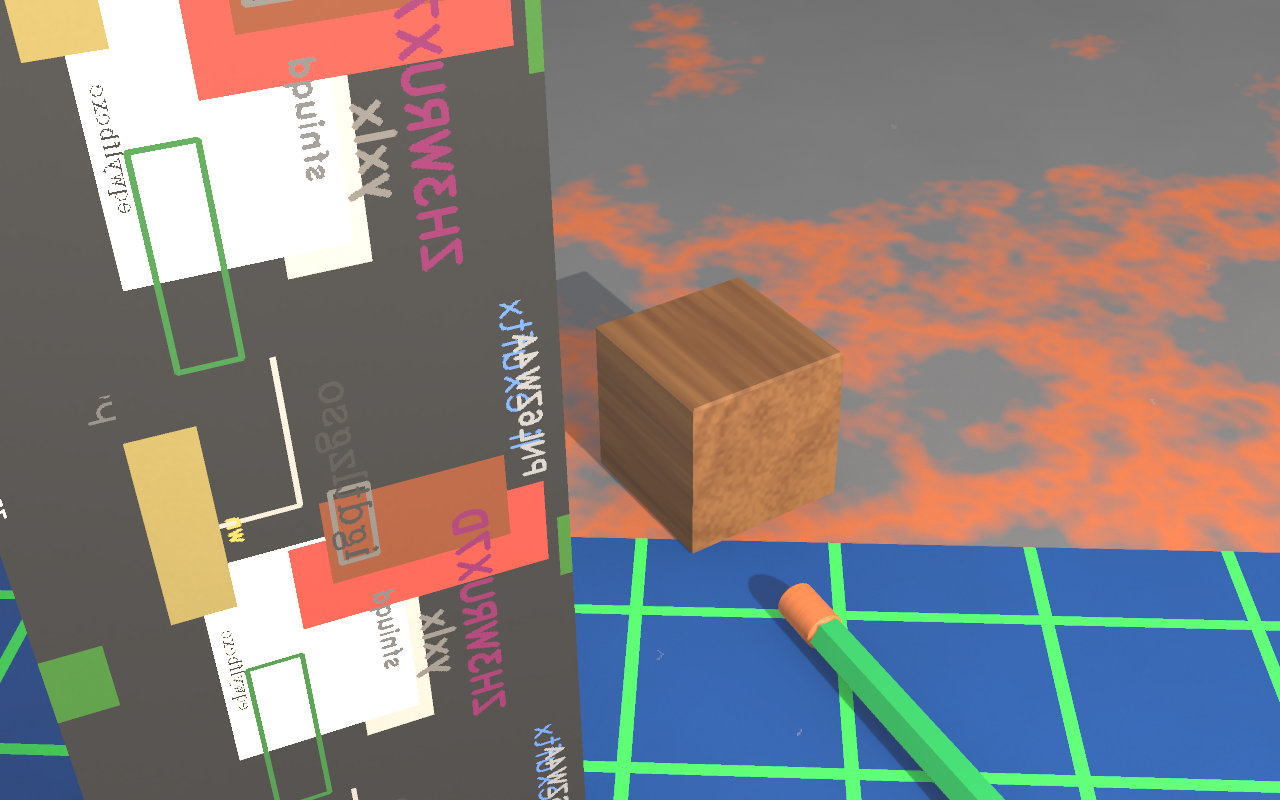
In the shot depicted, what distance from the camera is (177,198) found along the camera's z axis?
16.0 centimetres

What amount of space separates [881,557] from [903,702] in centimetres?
5.2

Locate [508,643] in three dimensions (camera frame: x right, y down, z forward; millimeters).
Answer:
(-19, 34, 215)

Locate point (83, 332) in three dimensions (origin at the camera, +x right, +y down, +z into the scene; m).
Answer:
(-0.060, -0.007, 0.164)

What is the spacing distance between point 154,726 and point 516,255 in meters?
0.08

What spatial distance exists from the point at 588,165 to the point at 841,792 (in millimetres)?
268

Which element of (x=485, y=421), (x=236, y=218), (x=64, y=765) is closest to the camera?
(x=236, y=218)

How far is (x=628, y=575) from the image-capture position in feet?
1.10

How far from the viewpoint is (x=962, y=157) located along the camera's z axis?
0.50 meters

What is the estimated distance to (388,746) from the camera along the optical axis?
0.22 m

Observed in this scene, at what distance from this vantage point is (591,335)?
41.7 cm

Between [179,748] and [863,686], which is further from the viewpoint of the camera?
[863,686]

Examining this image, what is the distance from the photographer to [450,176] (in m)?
0.17

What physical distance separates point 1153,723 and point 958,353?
133mm

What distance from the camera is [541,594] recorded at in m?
0.21

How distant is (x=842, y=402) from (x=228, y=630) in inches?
8.79

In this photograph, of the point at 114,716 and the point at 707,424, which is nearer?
the point at 114,716

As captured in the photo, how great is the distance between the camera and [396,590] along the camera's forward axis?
0.660 feet

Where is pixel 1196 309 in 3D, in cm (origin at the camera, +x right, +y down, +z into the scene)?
(15.4, -2.5, 42.2)

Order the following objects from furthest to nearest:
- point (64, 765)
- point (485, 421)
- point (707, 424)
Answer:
point (707, 424), point (64, 765), point (485, 421)

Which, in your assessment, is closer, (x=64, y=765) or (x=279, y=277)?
(x=279, y=277)

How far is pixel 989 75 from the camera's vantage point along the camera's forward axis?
55.4cm

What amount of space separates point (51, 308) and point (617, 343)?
0.19 metres
